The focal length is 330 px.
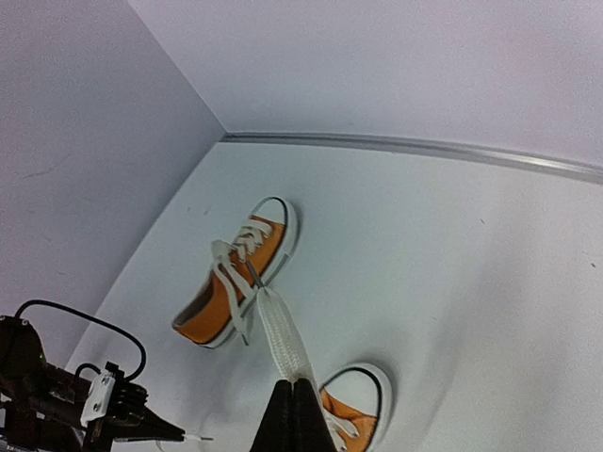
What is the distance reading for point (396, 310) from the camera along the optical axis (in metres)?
0.353

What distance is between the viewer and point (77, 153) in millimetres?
559

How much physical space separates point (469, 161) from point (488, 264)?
0.554 ft

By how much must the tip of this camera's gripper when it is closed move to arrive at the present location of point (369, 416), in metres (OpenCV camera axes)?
(0.067, 0.124, 0.166)

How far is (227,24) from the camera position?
1.660ft

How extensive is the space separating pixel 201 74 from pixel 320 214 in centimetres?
46.1

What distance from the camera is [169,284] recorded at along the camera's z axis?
55.7 centimetres

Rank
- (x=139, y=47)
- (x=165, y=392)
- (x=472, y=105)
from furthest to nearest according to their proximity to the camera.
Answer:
(x=139, y=47), (x=165, y=392), (x=472, y=105)

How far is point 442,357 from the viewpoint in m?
0.298

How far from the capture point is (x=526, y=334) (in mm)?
265

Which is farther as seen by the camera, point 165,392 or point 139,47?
point 139,47

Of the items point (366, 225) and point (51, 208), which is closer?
point (366, 225)

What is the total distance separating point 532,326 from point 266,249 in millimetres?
350

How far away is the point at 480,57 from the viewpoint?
0.328m

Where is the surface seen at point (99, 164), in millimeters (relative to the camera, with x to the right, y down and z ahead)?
(-417, -133, 600)

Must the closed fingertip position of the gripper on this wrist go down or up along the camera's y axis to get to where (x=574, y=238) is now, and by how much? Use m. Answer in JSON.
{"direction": "up", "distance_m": 0.037}

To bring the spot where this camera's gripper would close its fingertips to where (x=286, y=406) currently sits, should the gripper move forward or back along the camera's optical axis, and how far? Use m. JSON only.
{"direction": "back", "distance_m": 0.018}

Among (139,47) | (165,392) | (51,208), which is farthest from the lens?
(139,47)

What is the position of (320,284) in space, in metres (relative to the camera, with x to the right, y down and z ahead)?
(0.034, 0.076, 0.419)

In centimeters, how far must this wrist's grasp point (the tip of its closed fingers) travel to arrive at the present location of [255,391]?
31.8

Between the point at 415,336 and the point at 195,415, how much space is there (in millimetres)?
306

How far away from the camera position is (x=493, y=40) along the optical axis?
0.298 m

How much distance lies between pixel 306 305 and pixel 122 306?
41.0cm

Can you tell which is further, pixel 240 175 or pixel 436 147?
pixel 240 175

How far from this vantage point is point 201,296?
42.3 centimetres

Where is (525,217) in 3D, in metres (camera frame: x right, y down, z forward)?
(0.287, -0.012, 0.334)

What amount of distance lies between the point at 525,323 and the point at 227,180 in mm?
581
